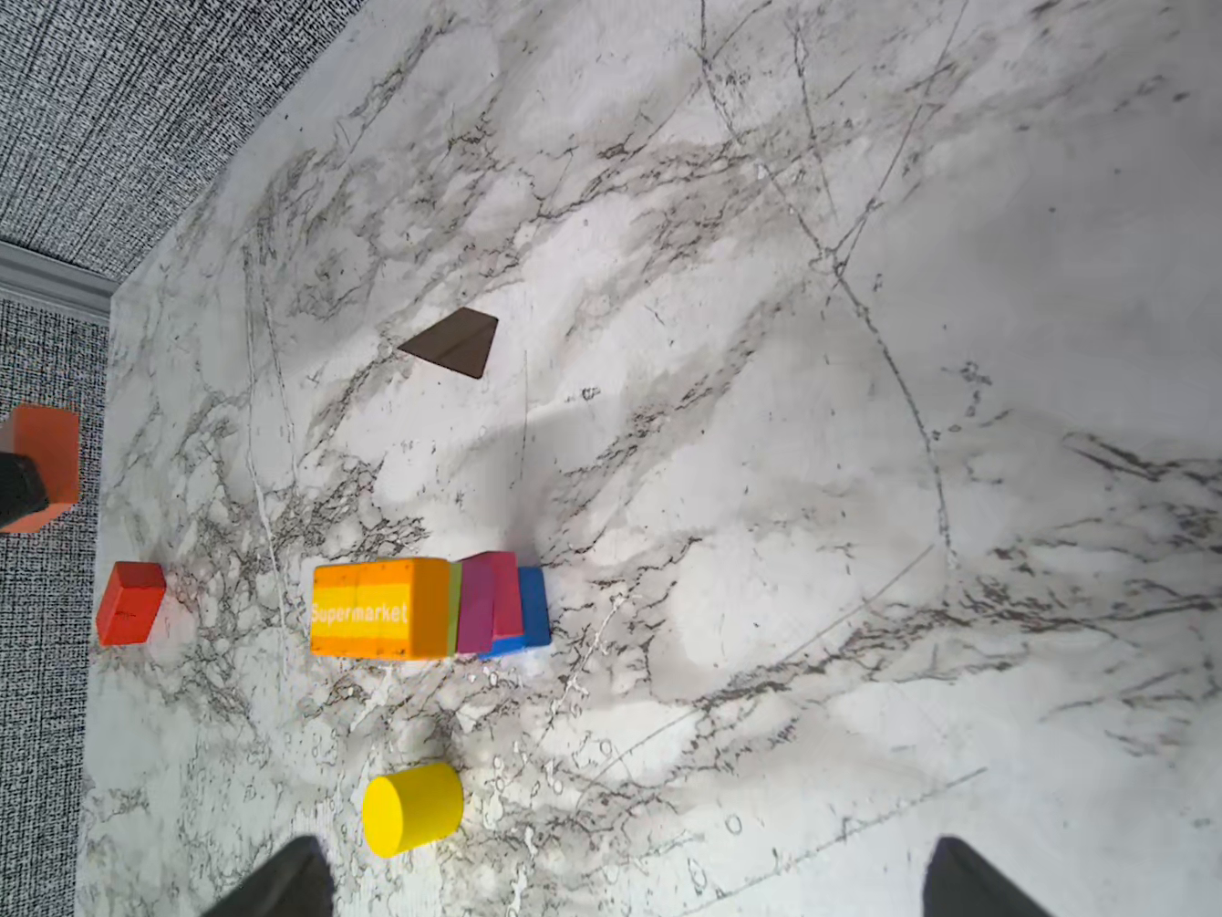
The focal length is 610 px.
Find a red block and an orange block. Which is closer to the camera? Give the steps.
Red block: pixel (131, 603), depth ≈ 48.6 cm
Orange block: pixel (377, 609), depth ≈ 18.6 cm
Compare the depths: 18.6 < 48.6
Answer: orange block
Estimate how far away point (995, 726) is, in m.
0.15
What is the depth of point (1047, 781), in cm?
14.7
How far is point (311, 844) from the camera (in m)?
0.09
